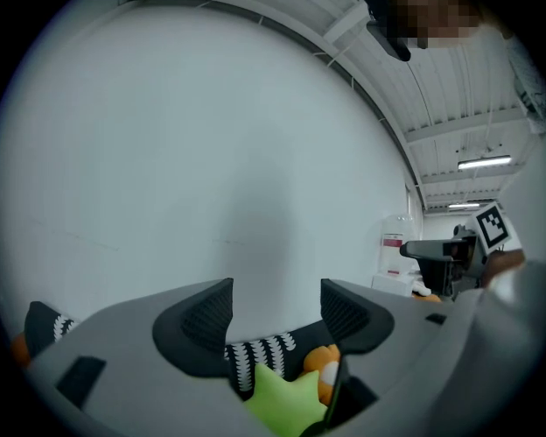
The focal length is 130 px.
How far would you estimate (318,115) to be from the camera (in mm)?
621

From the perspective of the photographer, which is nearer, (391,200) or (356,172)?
(356,172)

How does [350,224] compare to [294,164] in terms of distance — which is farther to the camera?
[350,224]

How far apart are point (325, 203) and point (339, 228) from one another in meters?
0.16

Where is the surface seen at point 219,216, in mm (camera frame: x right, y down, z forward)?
(-162, -5, 383)

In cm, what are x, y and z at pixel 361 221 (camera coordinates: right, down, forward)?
(57.6, 1.8, 75.5)

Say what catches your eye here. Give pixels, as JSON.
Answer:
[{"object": "star", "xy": [280, 402]}]

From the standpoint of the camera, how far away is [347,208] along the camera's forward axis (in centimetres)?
68.2

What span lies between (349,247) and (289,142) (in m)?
0.64

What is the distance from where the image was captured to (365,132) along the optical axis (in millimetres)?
920

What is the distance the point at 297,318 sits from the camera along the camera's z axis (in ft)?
1.62

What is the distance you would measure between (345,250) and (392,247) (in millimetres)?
516

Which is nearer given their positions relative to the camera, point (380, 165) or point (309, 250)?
point (309, 250)

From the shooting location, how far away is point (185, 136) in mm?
336

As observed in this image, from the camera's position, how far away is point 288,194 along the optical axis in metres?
0.50

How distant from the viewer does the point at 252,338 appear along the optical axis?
39.7cm

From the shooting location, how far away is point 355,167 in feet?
2.49

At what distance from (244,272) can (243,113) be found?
58.2cm
